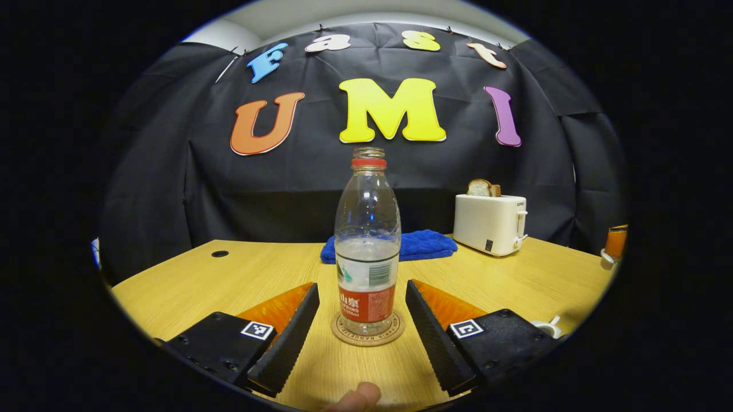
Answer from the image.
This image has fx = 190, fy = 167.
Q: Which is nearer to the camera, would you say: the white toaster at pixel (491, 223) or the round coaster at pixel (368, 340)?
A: the round coaster
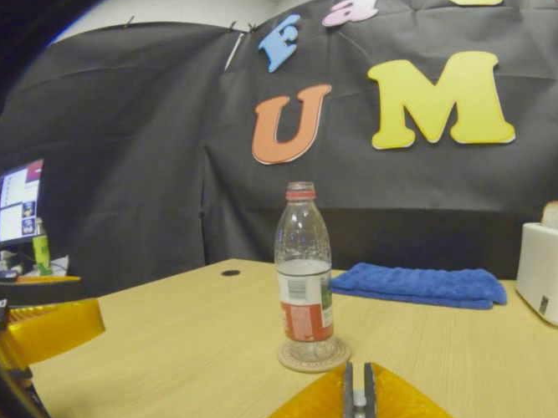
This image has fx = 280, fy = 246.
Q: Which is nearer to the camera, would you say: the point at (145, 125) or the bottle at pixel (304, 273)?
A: the bottle at pixel (304, 273)
